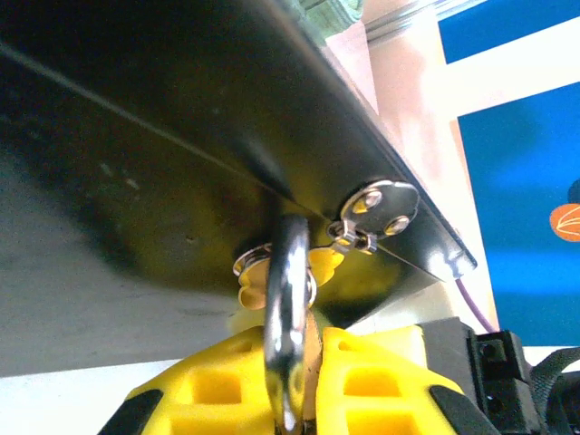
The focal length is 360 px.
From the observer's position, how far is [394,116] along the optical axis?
2.372ft

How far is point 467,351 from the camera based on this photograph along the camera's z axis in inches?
5.68

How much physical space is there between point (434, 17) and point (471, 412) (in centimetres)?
81.8

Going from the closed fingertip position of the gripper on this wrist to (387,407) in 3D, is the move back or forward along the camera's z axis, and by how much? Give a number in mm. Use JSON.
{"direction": "back", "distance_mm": 36}

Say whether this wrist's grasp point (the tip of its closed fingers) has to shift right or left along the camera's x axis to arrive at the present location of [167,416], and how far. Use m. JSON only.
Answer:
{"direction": "left", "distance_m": 0.022}

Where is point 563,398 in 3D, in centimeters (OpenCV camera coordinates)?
(13.9, 9.2, 18.0)

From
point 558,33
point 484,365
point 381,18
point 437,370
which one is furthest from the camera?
point 381,18

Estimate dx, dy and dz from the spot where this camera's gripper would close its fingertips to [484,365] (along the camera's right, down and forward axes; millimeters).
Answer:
(86, 32, 65)

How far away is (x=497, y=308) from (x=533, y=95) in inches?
14.57

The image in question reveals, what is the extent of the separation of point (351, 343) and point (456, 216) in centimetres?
63.2

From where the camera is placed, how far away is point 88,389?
0.478 feet

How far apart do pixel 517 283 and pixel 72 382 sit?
0.645 meters

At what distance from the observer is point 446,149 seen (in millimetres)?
666

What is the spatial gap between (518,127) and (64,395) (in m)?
0.714

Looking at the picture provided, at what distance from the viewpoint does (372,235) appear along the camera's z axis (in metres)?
0.085

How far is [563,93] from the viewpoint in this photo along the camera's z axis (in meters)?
0.585

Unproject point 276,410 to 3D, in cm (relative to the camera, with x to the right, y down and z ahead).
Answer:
(-0.2, 3.3, 6.0)

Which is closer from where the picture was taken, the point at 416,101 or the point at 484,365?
the point at 484,365

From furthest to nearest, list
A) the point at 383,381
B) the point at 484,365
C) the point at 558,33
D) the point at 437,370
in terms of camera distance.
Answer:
the point at 558,33 → the point at 484,365 → the point at 437,370 → the point at 383,381

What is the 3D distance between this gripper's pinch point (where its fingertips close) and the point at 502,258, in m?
0.622

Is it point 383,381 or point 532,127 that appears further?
point 532,127

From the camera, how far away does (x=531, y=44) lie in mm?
617

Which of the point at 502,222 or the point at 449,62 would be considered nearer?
the point at 502,222

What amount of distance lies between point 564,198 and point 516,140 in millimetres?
122

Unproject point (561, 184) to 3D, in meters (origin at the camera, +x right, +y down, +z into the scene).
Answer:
(0.440, -0.053, 0.572)

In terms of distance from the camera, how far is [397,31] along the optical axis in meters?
0.736

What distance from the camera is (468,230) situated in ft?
2.072
